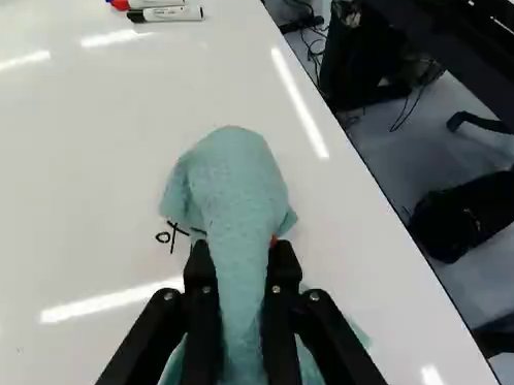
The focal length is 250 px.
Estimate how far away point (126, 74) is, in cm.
33.3
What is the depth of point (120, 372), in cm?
9.1
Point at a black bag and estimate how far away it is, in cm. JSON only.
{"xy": [455, 218], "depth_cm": 79.7}
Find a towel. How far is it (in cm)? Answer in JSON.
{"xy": [226, 189], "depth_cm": 14.3}
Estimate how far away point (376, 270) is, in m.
0.202
